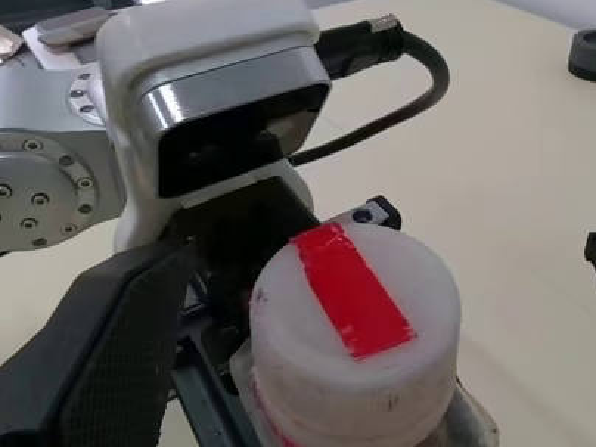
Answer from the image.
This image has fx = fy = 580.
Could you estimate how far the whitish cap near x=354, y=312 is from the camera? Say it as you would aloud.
Eleven centimetres
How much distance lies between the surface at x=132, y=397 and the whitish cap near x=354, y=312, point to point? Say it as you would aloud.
Five centimetres
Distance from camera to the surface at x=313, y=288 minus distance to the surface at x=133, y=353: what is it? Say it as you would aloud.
Four centimetres
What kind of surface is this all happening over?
It's a plain, smooth, cream-coloured surface that looks like a tabletop.
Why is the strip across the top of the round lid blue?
It's actually red, not blue.
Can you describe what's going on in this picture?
A robot arm with a white and silver camera-like unit and a black cable is seen up close above a pale surface. Next to its dark gripper is a container with a round white cap that has a red strip across the top. A few other items are partly visible around the edges of the view.
